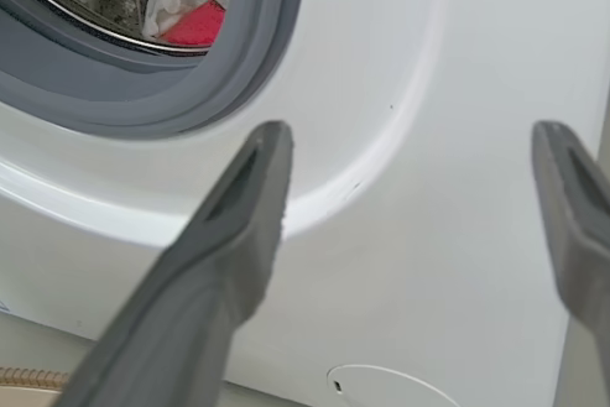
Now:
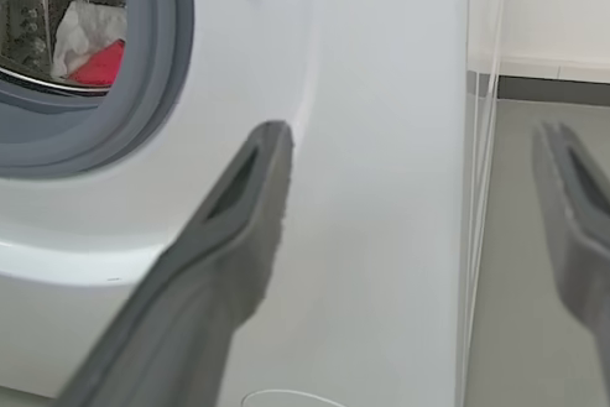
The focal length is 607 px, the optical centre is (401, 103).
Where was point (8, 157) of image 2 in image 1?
[104, 116]
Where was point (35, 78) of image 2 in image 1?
[128, 37]
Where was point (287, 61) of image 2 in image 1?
[405, 20]
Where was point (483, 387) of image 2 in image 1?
[571, 375]
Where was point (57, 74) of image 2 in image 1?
[149, 34]
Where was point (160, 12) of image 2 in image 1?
out of view
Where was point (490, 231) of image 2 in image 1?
hidden
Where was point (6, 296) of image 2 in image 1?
[99, 254]
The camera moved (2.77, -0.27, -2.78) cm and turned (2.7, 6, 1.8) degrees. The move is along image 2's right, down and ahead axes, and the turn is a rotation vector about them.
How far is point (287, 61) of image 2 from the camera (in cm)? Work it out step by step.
In image 1: (405, 20)
Lens distortion: small
With the camera's turn undone = (405, 20) rotated by (-2.7, -6, -1.8) degrees = (339, 50)
Disparity in x = 339 - 287 = 52 px
Pixels from centre = 339 - 401 = -62 px
Depth = (focal length · move right - pixels from centre · move ahead) / disparity = (607 · 2.77 - (-62) · (-2.78)) / 52 = (1681.39 - 172.36) / 52 = 1509.03 / 52 = 29.0 cm
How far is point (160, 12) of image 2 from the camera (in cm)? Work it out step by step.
In image 1: out of view, so can't triangulate
Depth ≈ 29.1 cm
